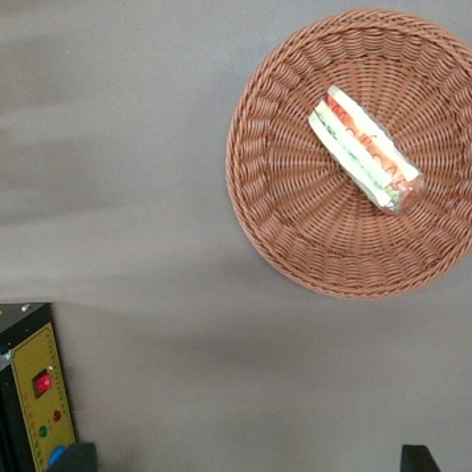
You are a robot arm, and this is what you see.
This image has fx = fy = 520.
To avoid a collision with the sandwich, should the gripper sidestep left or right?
Left.
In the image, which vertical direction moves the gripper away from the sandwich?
Down.
